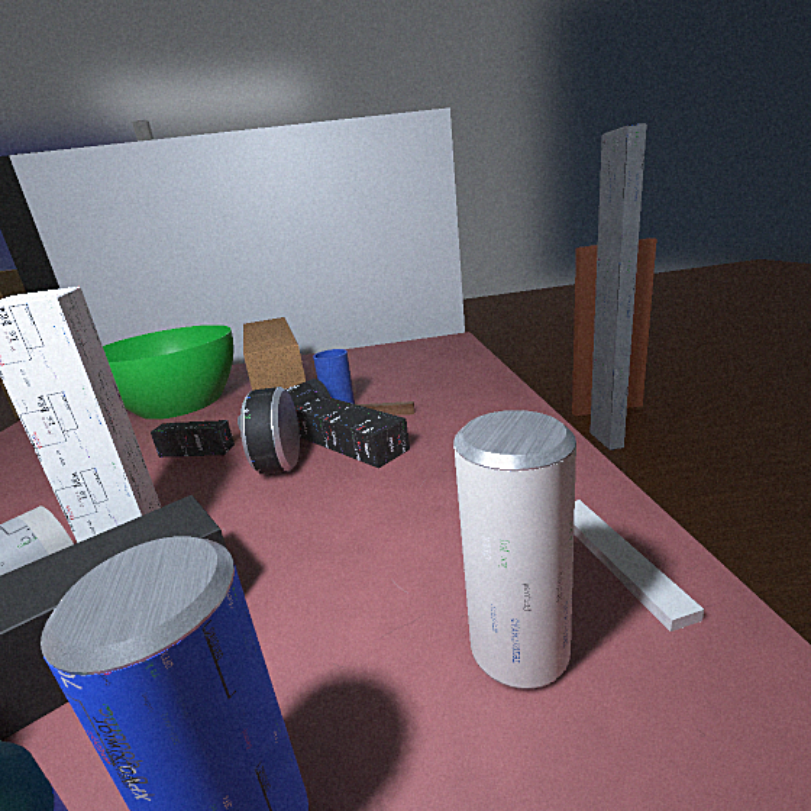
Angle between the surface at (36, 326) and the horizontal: 90°
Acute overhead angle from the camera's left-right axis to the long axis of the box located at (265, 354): 72°
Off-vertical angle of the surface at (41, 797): 0°
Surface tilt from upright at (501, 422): 90°
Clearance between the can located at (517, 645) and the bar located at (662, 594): 55 millimeters
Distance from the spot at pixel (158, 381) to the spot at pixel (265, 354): 149 millimeters
